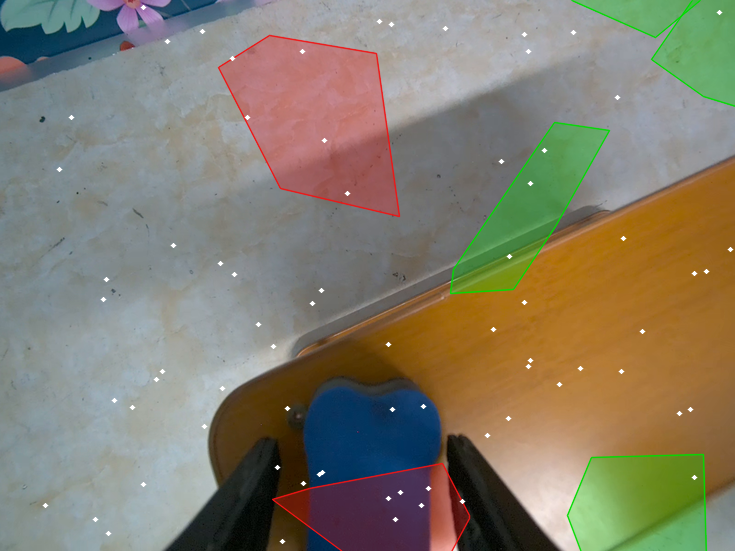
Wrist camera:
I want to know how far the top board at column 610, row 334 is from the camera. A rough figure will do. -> From where the picture was taken, the top board at column 610, row 334 is about 109 mm away.
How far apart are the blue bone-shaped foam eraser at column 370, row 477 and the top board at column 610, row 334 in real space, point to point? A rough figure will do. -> A straight line from the blue bone-shaped foam eraser at column 370, row 477 to the top board at column 610, row 334 would be 95 mm long.
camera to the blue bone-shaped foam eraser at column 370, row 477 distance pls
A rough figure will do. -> Measured from the camera, the blue bone-shaped foam eraser at column 370, row 477 is 80 mm away.
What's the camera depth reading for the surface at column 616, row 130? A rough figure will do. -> Relative to the camera, the surface at column 616, row 130 sits at a depth of 284 mm.
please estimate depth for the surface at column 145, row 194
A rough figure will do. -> The depth of the surface at column 145, row 194 is 260 mm.
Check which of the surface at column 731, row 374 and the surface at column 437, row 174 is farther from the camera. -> Of the surface at column 731, row 374 and the surface at column 437, row 174, the more remote from the camera is the surface at column 437, row 174.
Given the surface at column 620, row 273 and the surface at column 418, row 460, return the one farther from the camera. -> Given the surface at column 620, row 273 and the surface at column 418, row 460, the farther one from the lens is the surface at column 620, row 273.
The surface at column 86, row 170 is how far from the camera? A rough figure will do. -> Relative to the camera, the surface at column 86, row 170 sits at a depth of 261 mm.
